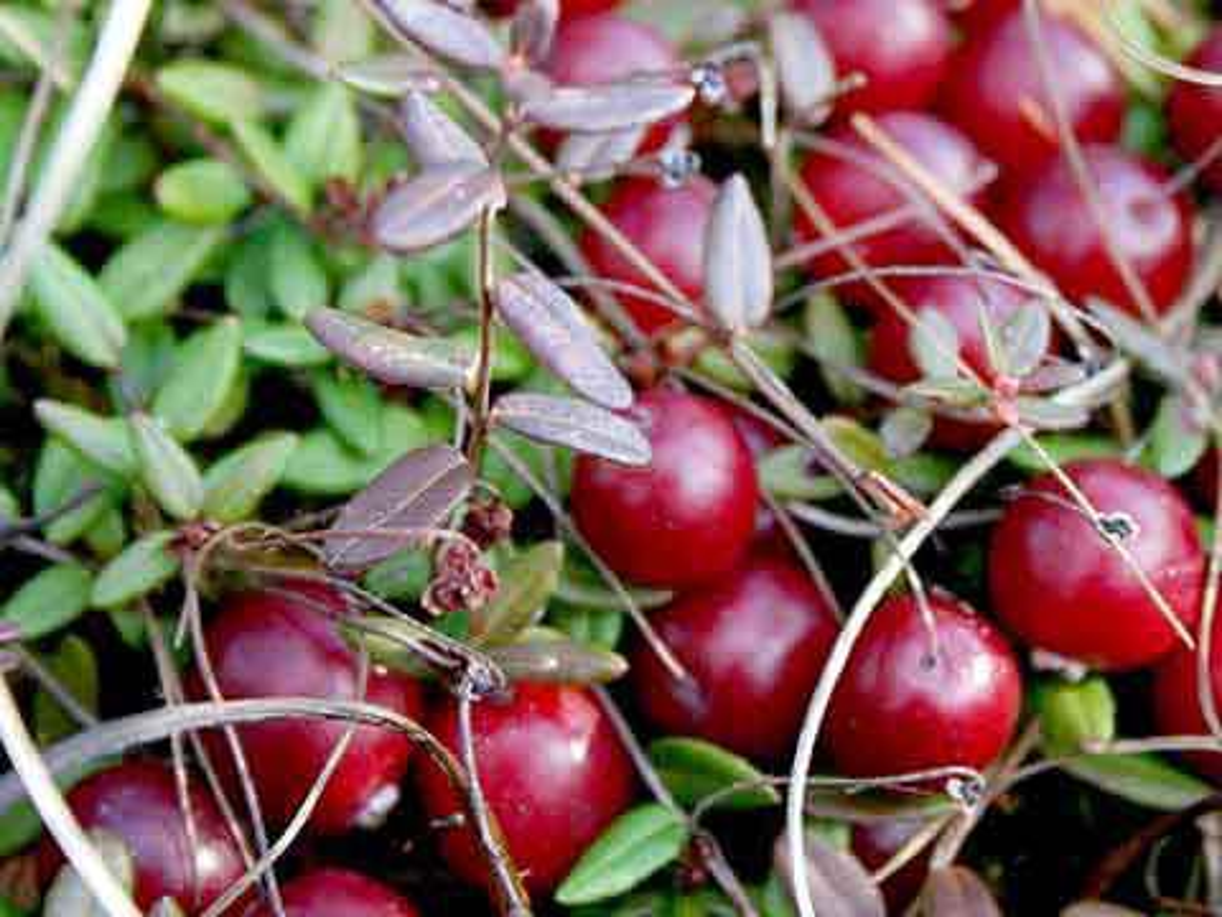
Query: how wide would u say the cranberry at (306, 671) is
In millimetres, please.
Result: 16 mm
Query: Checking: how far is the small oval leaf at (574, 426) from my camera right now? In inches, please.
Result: 6 in
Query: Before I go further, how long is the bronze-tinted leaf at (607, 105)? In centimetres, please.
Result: 1 cm
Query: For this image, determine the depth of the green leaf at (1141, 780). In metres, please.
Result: 0.17 m
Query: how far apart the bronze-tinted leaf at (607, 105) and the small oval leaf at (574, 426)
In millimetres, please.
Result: 20 mm
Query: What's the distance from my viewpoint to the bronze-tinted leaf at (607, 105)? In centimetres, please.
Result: 16 cm
